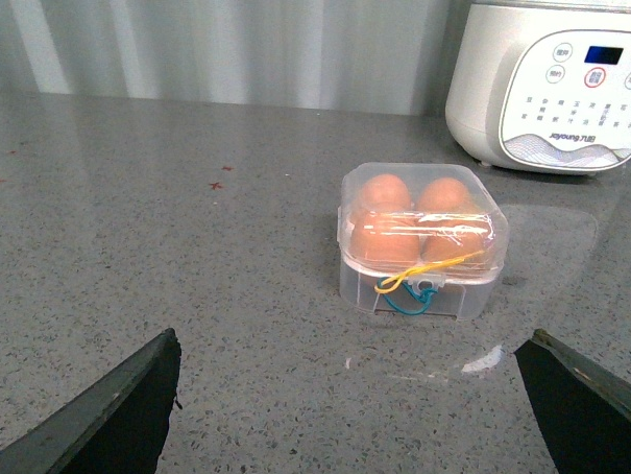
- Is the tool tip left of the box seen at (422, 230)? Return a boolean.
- true
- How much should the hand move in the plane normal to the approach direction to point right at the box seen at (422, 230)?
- Right 0.054 m, down 0.035 m.
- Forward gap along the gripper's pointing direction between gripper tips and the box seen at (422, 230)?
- Approximately 0.134 m.
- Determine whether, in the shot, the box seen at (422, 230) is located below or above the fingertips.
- Above.
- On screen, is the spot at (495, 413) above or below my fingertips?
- Below.
